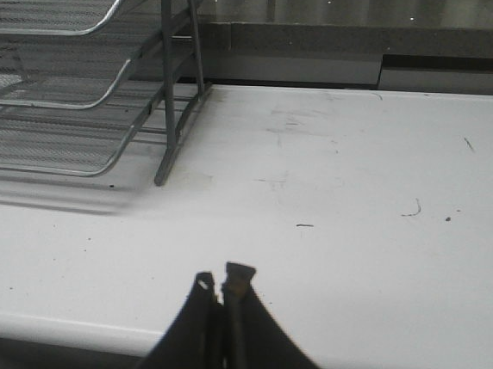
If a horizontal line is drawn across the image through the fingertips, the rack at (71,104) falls above it.
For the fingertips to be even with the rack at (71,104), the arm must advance 268 millimetres.
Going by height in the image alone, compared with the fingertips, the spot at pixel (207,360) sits lower.
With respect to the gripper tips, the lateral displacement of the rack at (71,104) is 128 millimetres left.
